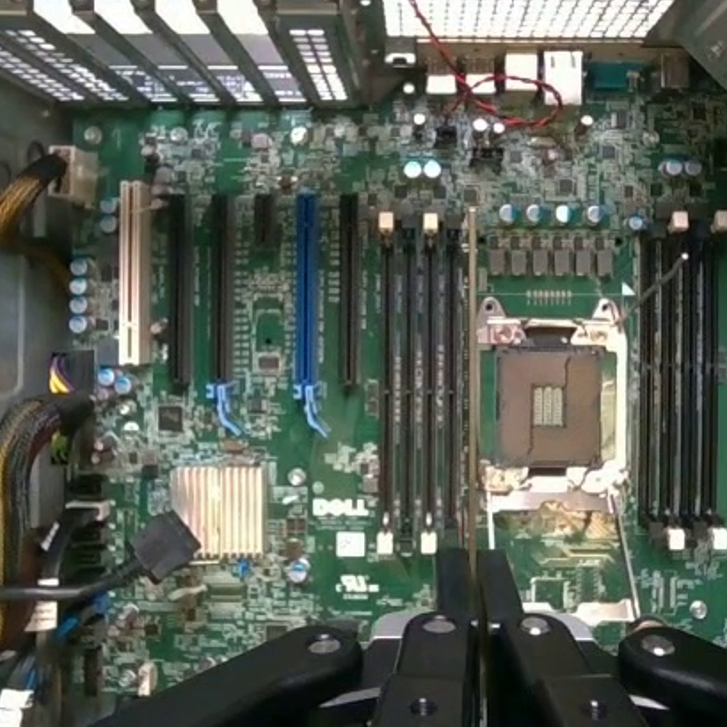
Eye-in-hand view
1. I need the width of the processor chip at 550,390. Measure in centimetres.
5.0
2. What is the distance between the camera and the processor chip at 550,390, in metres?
0.343
